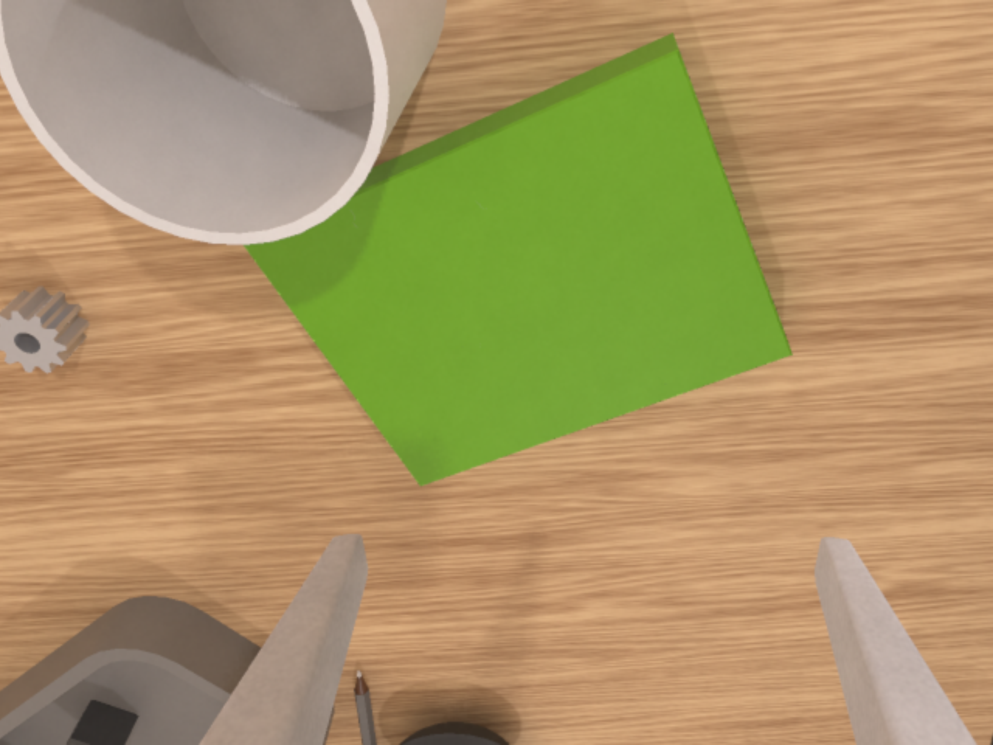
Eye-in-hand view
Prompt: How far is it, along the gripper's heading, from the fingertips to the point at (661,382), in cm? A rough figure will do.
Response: 18 cm.

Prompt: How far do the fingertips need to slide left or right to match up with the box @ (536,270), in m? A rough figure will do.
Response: 0.02 m to the left.

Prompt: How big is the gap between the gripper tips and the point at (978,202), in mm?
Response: 244 mm.

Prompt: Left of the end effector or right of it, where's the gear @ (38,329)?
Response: Left.

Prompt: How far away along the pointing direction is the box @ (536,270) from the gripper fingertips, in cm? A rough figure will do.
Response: 18 cm.

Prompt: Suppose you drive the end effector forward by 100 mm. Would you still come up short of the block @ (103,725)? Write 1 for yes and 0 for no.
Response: 1

